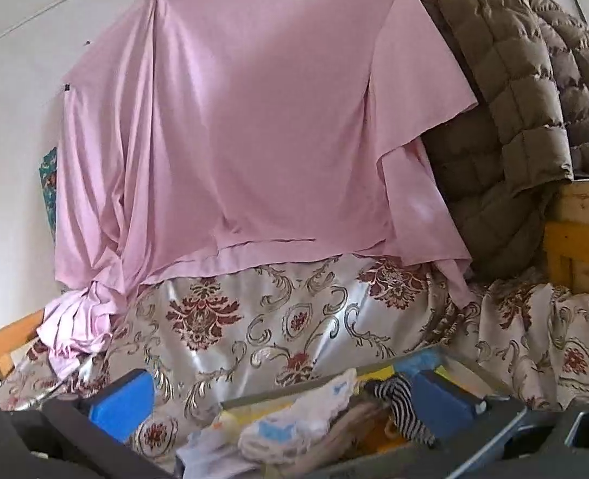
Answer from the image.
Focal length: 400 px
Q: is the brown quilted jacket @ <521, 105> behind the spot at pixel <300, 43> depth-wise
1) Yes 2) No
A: 2
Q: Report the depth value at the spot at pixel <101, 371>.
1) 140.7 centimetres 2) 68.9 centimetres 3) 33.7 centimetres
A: 2
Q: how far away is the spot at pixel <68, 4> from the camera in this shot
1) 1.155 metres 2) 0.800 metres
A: 1
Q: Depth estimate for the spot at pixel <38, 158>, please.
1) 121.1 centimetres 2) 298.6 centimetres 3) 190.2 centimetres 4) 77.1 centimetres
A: 1
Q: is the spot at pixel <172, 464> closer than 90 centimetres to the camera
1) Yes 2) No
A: 1
